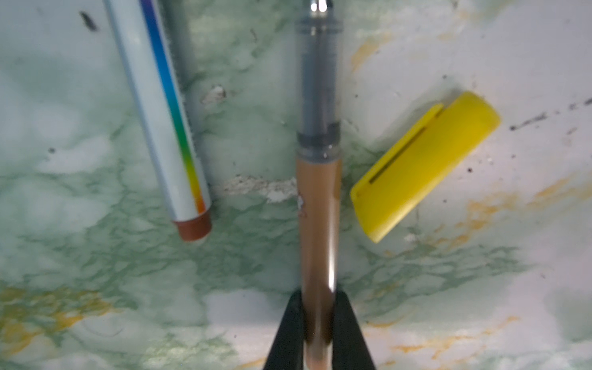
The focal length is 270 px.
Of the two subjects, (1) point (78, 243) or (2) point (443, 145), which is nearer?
(2) point (443, 145)

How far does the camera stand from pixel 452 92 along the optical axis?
2.50 inches

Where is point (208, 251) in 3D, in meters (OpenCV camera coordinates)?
(-0.028, 0.019, 0.093)

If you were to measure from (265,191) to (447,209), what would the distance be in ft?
0.18

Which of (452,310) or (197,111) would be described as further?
(452,310)

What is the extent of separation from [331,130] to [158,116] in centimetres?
4.0

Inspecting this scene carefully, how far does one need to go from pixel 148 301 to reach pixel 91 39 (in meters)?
0.08

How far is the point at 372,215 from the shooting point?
2.85 inches

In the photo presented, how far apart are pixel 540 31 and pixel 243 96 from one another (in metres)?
0.07

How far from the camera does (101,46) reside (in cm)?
6.5

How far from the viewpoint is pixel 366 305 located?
10.1 centimetres

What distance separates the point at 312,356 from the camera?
0.10 meters

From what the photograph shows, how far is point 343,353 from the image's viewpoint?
0.07 meters

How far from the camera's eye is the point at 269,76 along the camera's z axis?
65 millimetres

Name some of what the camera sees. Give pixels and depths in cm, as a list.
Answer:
- tan pen [319, 220]: 7.2 cm

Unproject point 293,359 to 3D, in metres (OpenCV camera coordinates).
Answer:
(0.000, 0.039, 0.071)

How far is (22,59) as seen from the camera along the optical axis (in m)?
0.07
